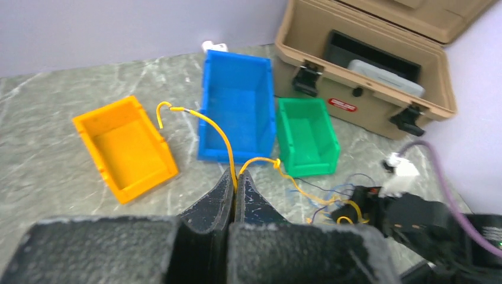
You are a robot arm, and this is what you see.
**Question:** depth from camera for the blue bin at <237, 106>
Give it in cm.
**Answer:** 65.6

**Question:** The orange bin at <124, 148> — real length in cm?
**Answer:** 18.6

